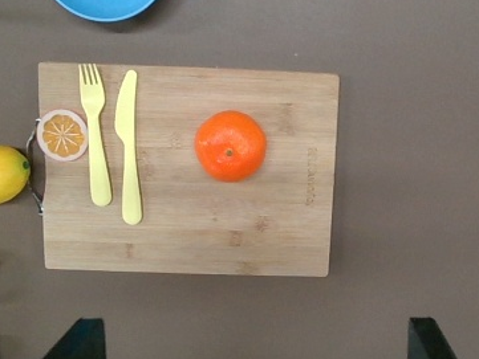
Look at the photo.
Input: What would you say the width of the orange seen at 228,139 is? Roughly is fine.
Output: ~71 mm
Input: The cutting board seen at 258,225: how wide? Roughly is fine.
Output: ~323 mm
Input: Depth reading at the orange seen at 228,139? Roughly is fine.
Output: ~522 mm
